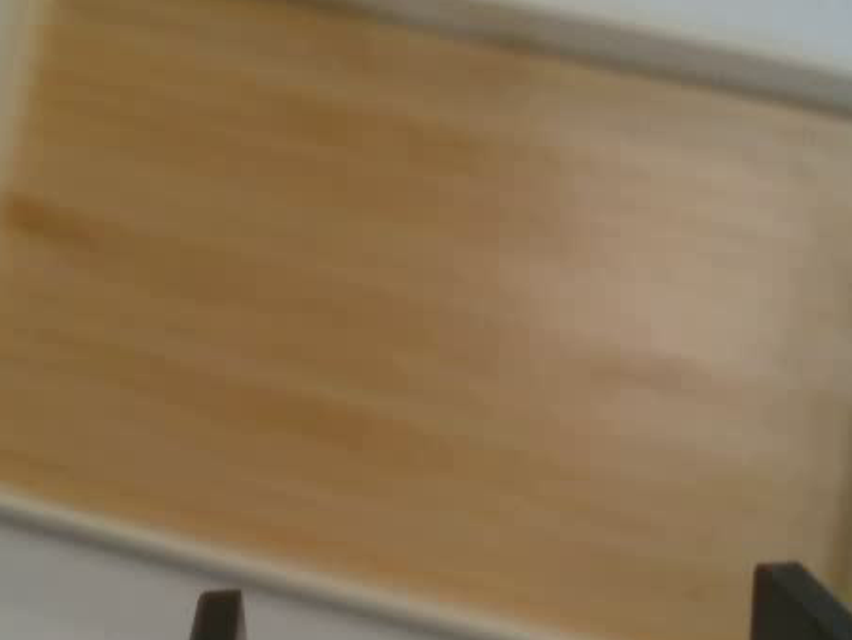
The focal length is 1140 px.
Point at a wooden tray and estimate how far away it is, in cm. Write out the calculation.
Location: (422, 325)
Edges: (352, 591), (491, 48)
Size in the image = √((491 - 352)² + (591 - 48)²) = 561 px
True size ≈ 18.2 cm
Depth = focal length · true size / size in the image = 1140 · 18.2 / 561 = 37.0 cm
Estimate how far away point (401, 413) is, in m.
0.366
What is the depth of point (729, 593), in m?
0.355
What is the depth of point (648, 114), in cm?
36.9
